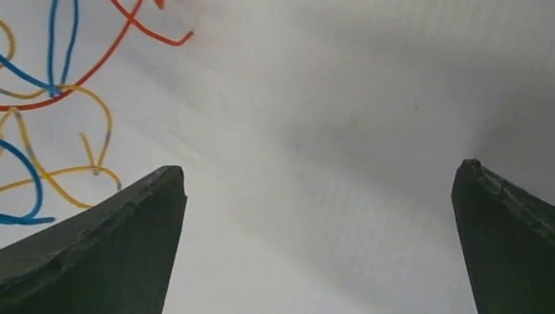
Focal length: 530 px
The spot at pixel column 102, row 81 is how far from the camera? Answer: It's 26.4 cm away.
Determine whether the spot at pixel column 259, row 228 is positioned at a distance of less than 10 cm from the camera. Answer: Nope.
How much deeper does the spot at pixel column 69, row 145 sit in the image than the spot at pixel column 457, row 76? Answer: Roughly 13.9 cm farther from the camera.
How far apart, point to point, are the spot at pixel column 52, row 237 and the spot at pixel column 102, row 81? Answer: About 17.9 cm.
What is the distance between the camera and the spot at pixel column 381, row 139? Answer: Approximately 17.4 cm.
